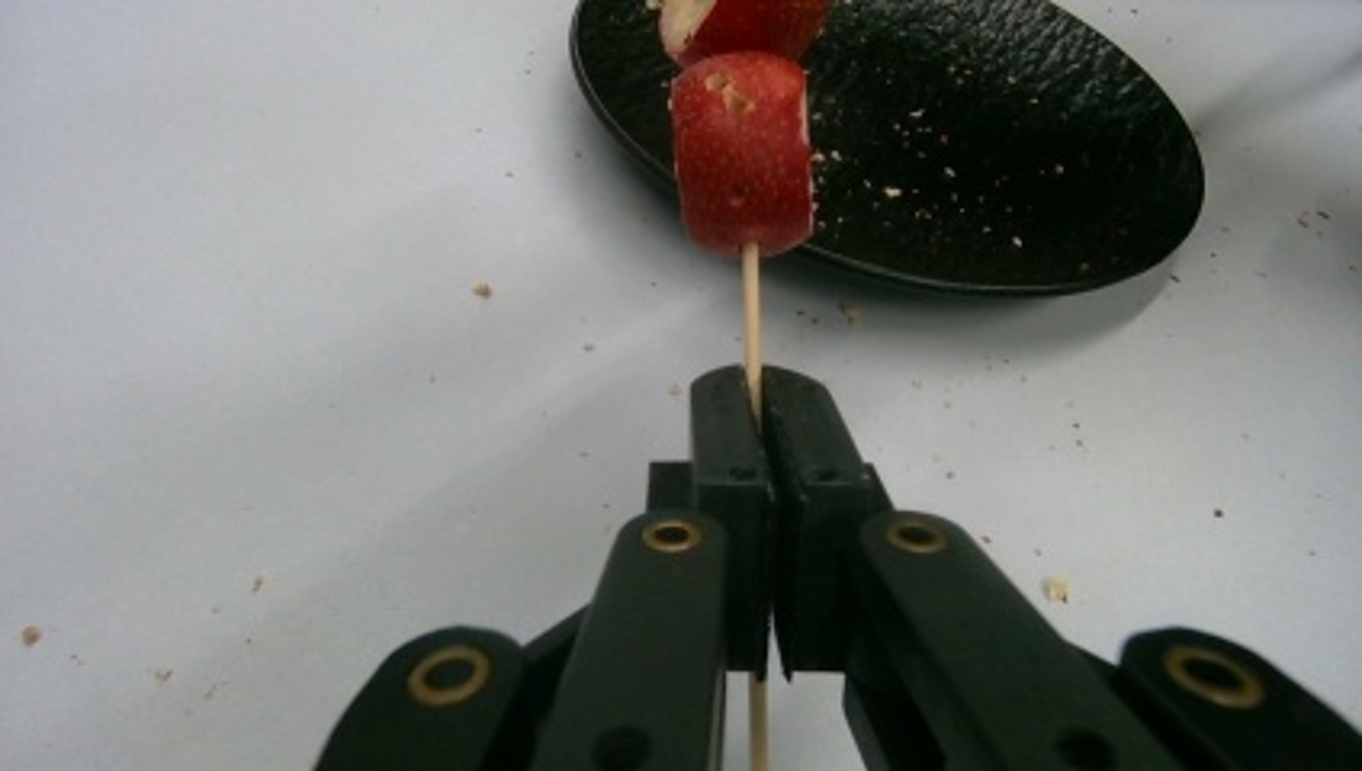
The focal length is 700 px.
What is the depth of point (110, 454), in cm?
14.0
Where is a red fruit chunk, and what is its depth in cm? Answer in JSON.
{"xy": [740, 120], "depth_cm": 9.4}
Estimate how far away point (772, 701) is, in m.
0.122
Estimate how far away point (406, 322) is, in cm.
17.0
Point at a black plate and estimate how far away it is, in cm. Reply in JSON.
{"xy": [1010, 168], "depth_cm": 22.7}
